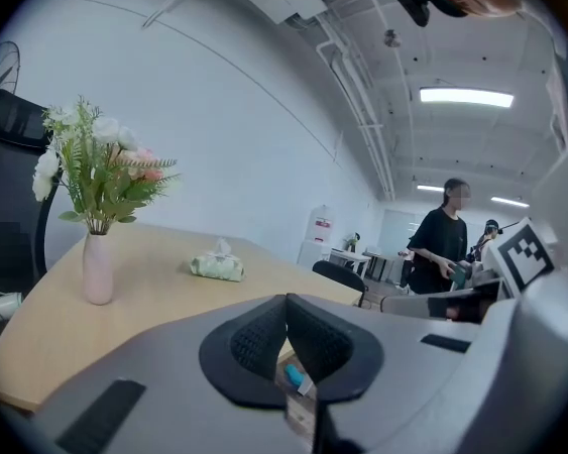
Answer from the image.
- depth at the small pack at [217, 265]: 43.4 cm.
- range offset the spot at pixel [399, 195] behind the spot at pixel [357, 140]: 150.1 cm.
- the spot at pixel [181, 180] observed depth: 85.1 cm.
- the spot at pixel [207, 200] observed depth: 100.4 cm.
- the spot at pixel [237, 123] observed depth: 101.8 cm.
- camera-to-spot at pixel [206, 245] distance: 74.8 cm.
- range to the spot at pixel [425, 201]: 363.2 cm.
